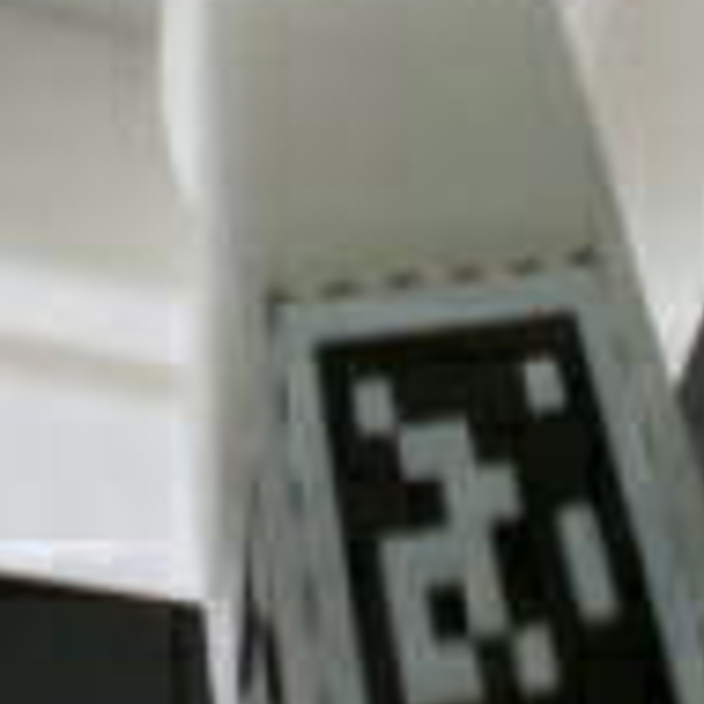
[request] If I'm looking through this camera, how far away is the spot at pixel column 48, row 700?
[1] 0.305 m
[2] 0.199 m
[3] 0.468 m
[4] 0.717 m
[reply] [2] 0.199 m
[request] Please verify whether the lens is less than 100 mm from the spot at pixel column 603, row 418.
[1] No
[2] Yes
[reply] [2] Yes
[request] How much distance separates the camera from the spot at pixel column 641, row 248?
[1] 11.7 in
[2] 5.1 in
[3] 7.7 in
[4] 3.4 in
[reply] [2] 5.1 in
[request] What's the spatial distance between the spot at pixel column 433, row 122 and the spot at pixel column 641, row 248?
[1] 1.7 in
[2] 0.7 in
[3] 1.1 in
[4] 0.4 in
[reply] [1] 1.7 in
